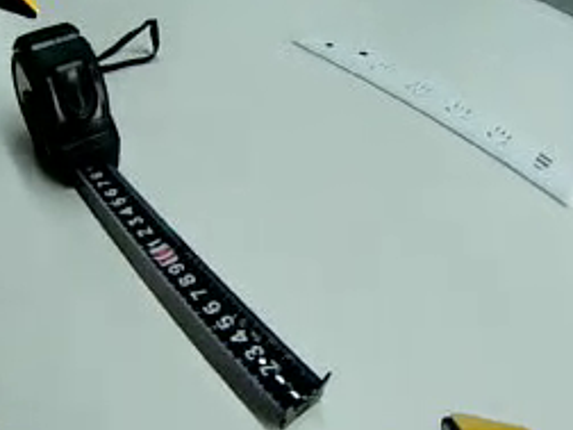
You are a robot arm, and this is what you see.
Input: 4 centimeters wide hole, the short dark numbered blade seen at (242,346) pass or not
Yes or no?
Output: Yes
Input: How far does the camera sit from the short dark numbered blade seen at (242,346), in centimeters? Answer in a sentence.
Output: From where the picture was taken, the short dark numbered blade seen at (242,346) is about 19.9 centimeters away.
